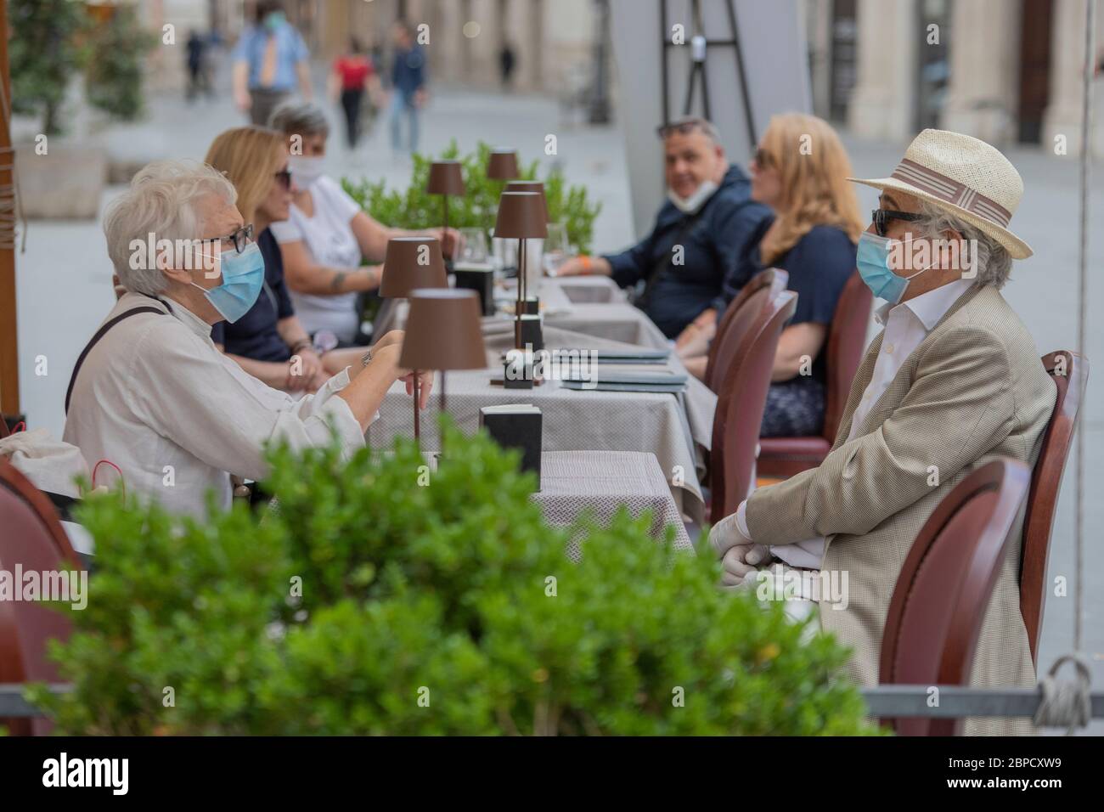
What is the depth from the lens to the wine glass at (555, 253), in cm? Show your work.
Opposite edges: (558, 222), (554, 276)
True size across the line of sight: about 22.7 cm
Size in the image = sqrt((558 - 554)^2 + (276 - 222)^2) = 54 px
Focal length: about 1500 px
Depth = focal length * true size / size in the image = 1500 * 22.7 / 54 = 630.6 cm
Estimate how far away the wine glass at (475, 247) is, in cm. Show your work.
Opposite edges: (473, 226), (473, 263)
True size across the line of sight: about 14.4 cm
Size in the image = 263 - 226 = 37 px
Depth = focal length * true size / size in the image = 1500 * 14.4 / 37 = 583.8 cm
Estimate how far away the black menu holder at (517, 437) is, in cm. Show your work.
Opposite edges: (537, 407), (537, 491)
True size across the line of sight: about 16.7 cm
Size in the image = 491 - 407 = 84 px
Depth = focal length * true size / size in the image = 1500 * 16.7 / 84 = 298.2 cm
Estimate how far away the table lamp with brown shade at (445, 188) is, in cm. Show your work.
Opposite edges: (445, 159), (445, 257)
True size across the line of sight: about 38.0 cm
Size in the image = 257 - 159 = 98 px
Depth = focal length * true size / size in the image = 1500 * 38.0 / 98 = 581.6 cm
